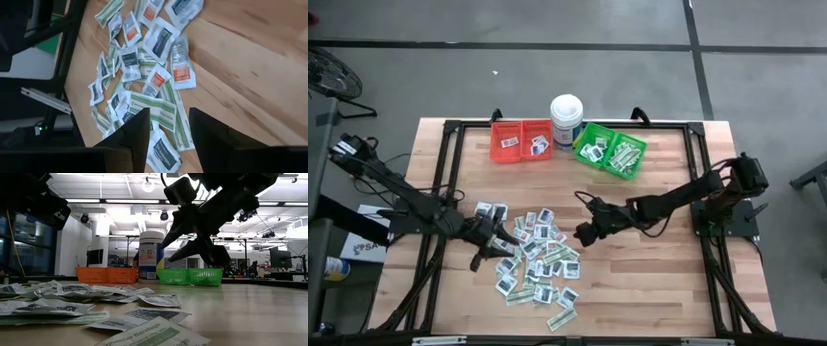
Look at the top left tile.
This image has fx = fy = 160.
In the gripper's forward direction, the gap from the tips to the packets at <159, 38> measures 127 millimetres.
